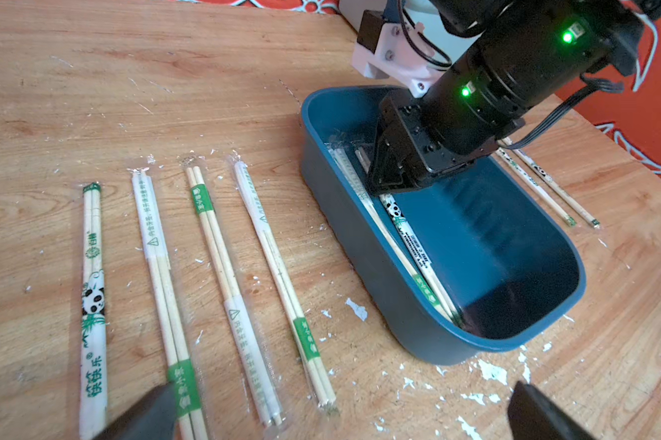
Which way is the blue storage box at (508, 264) from the gripper, left or right?

right

If the gripper moves 40 cm in the direction it points, is it still short of the blue storage box, or not?

No.

